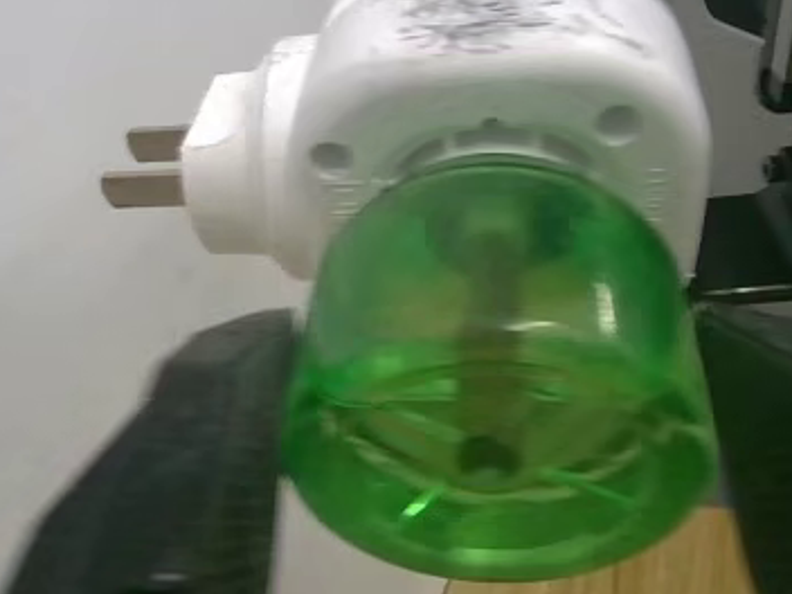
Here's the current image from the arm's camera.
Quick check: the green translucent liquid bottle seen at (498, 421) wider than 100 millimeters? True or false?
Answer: false
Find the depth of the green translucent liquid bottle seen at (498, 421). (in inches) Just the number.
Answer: 3.5
